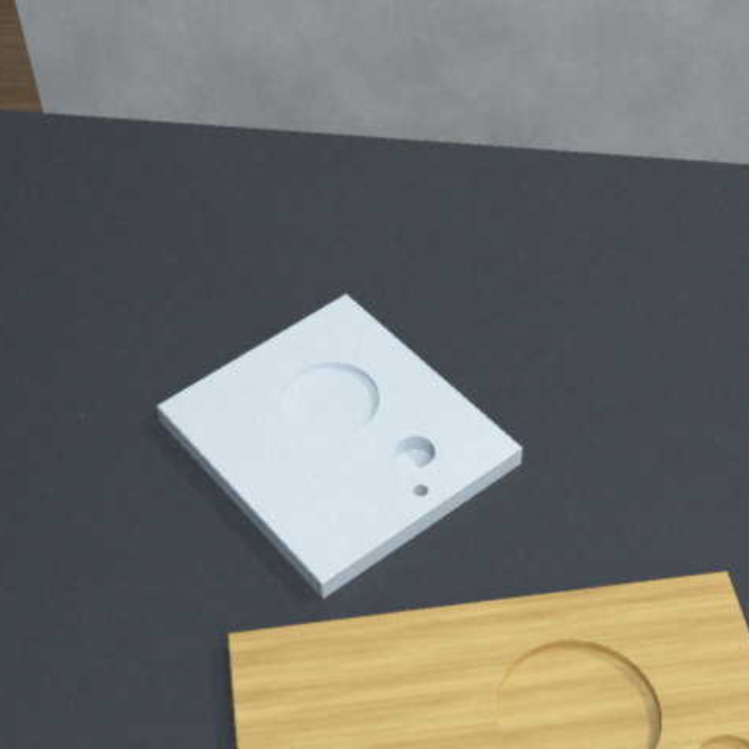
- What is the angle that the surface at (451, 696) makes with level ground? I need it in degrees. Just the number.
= 0
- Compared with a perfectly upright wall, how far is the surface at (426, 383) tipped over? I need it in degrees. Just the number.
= 90
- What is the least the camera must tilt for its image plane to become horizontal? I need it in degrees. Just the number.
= 41
